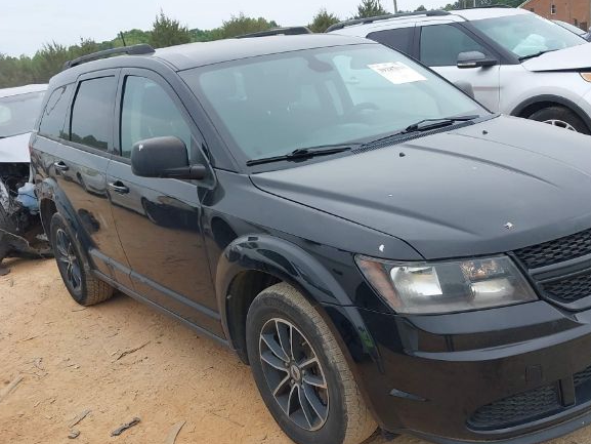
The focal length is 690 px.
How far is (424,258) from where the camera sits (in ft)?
7.89

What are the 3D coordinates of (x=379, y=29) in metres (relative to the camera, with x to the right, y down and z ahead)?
(1.00, -2.27, 8.16)

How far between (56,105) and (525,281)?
4.08m

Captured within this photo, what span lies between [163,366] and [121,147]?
1367mm

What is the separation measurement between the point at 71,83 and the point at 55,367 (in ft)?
6.62

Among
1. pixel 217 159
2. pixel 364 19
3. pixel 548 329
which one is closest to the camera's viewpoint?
pixel 548 329

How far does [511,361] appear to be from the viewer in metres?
2.32

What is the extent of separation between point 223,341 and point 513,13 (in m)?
6.03

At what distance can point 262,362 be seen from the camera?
3165 millimetres

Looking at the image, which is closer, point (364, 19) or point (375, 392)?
point (375, 392)

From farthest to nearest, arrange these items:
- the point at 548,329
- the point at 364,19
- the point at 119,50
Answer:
1. the point at 364,19
2. the point at 119,50
3. the point at 548,329

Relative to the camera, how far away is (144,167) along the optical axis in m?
3.17

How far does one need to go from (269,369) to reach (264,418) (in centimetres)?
47

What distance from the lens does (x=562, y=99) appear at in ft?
21.4

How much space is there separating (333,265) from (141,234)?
1.70 m

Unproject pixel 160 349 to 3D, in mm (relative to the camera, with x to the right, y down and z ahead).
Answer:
(-894, 843, 4571)

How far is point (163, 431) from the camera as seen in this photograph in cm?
356

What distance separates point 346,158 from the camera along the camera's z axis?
3245 millimetres

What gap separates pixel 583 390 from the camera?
253 cm

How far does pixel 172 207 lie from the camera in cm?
356

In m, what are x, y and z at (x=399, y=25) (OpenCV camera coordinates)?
(1.22, -2.29, 8.05)

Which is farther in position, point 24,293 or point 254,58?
point 24,293
